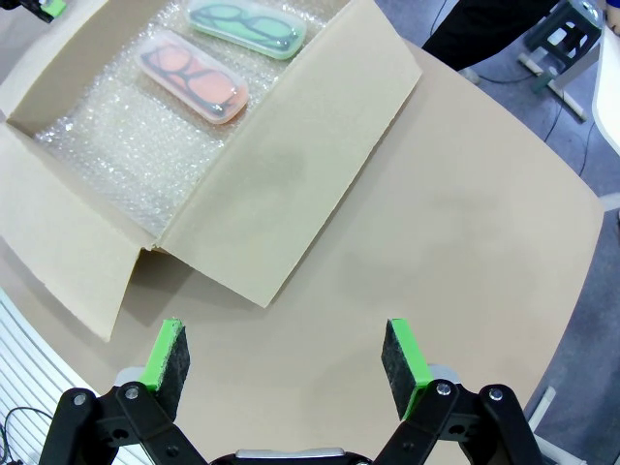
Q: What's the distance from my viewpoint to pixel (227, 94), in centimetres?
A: Estimated at 37.8 cm.
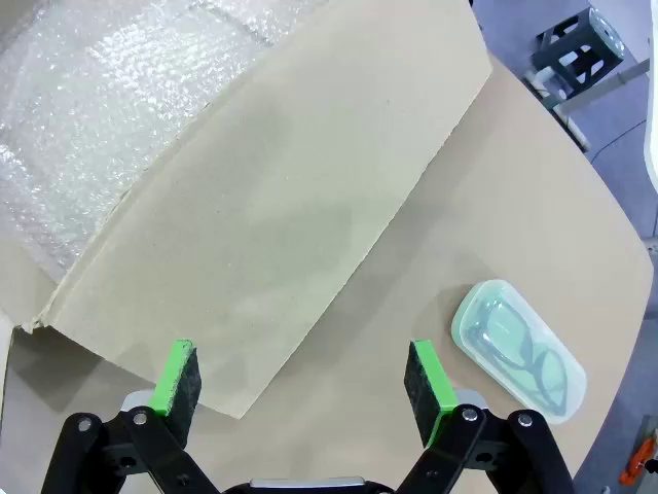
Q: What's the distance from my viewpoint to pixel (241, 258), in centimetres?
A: Estimated at 17.4 cm.
